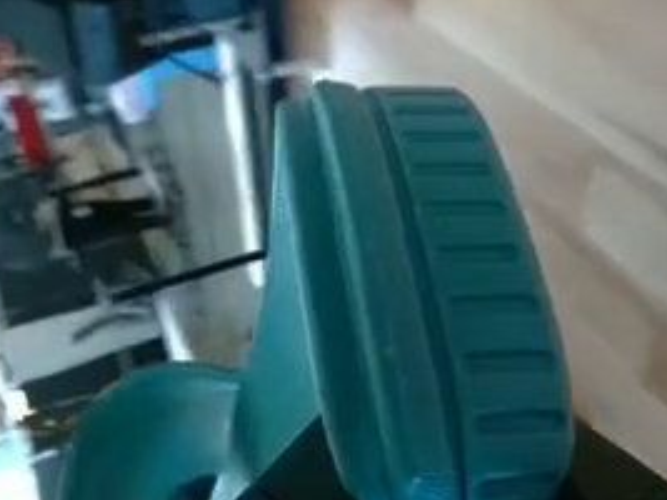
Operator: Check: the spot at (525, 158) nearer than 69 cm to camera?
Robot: Yes
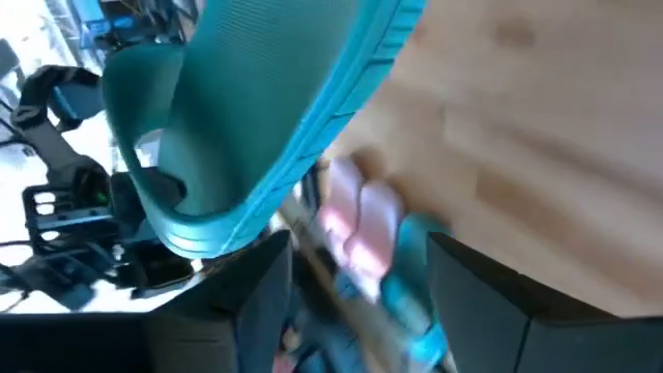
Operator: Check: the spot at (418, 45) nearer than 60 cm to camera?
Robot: Yes
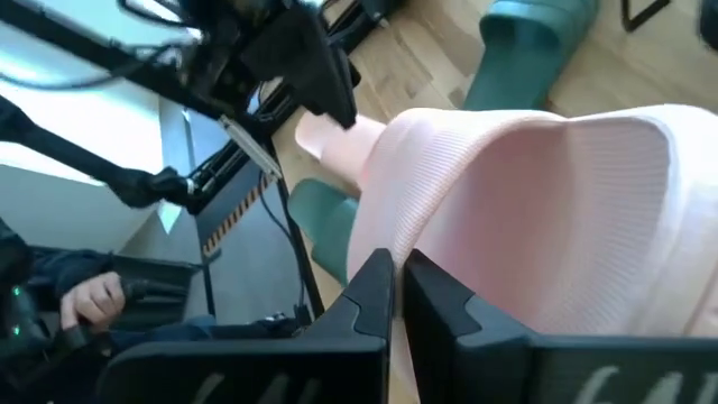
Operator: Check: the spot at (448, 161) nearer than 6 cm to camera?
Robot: No
